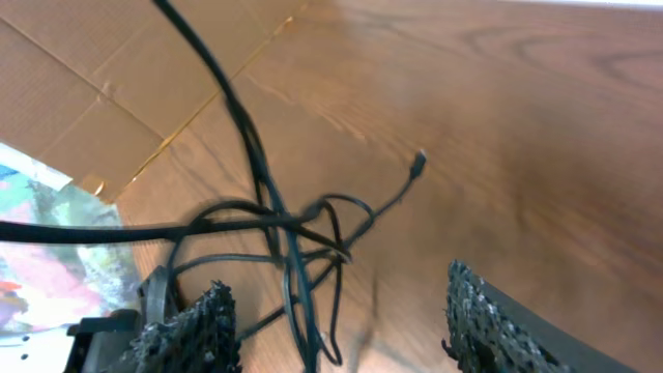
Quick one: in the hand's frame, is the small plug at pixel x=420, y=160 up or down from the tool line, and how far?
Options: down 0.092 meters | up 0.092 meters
down 0.092 meters

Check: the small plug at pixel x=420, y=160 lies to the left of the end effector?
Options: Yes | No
No

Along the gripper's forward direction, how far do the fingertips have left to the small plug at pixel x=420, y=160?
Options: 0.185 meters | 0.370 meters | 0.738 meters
0.370 meters

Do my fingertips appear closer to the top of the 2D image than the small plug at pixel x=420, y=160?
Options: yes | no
no

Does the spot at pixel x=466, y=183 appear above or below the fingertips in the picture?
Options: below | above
above

